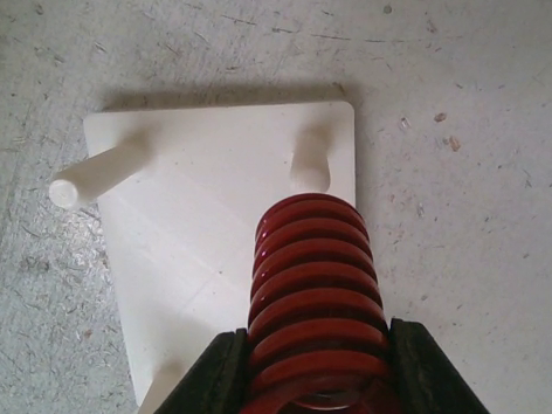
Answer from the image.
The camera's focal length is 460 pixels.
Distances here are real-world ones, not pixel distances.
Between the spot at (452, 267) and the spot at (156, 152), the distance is 0.157m.
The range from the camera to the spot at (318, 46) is 0.201m.
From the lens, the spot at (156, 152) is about 0.206m away.
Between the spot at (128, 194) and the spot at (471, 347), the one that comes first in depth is the spot at (128, 194).
